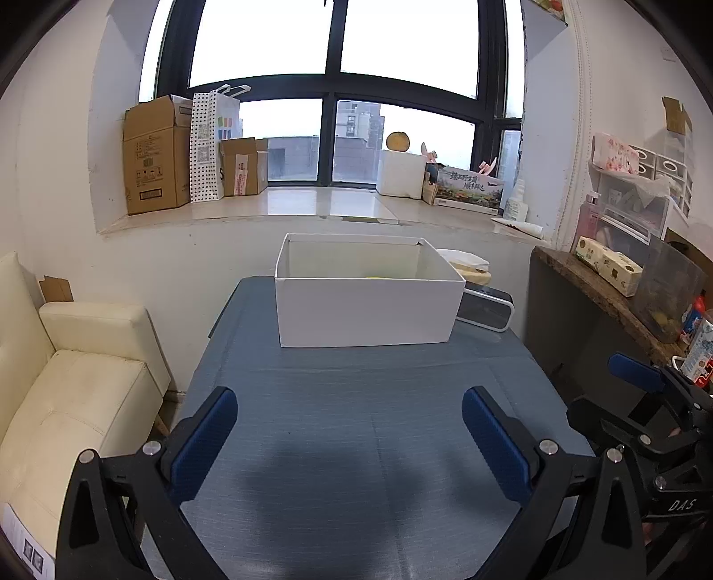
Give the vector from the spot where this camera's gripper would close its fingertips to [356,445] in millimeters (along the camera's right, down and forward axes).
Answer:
(6, 121, 154)

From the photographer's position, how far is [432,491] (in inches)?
9.28

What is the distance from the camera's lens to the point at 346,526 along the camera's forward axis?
0.20 meters

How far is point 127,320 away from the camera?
0.61 m

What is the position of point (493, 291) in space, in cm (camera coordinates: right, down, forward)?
(28.1, -3.6, 49.3)

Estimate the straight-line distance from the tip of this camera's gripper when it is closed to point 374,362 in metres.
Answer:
0.28

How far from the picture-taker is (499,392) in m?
0.36

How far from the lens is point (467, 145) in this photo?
41.36 inches

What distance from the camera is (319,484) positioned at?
240 millimetres

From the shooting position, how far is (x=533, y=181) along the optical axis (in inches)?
29.45

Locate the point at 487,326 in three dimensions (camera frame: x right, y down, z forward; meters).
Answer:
(0.271, 0.035, 0.498)

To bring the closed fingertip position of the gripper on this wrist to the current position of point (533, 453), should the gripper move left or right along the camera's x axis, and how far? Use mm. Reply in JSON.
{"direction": "right", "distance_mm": 56}

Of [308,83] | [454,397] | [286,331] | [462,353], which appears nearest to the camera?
[454,397]

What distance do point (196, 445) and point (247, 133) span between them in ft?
4.09

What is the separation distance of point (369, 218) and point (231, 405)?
610mm

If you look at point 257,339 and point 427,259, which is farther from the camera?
point 427,259

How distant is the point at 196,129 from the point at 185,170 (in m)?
0.15

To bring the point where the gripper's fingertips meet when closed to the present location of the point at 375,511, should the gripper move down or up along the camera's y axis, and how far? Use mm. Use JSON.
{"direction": "down", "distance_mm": 166}

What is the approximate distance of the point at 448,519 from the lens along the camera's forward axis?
0.21m

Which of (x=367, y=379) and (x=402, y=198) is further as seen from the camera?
(x=402, y=198)

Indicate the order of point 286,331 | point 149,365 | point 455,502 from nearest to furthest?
point 455,502 < point 286,331 < point 149,365

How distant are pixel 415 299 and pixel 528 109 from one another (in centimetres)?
98.4

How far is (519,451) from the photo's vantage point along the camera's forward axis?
0.211 feet

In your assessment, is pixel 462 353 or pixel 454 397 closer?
pixel 454 397

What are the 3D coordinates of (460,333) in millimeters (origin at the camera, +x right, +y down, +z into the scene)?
(206, 45, 486)

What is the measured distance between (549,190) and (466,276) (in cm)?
56.1

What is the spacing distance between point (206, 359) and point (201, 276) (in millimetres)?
383
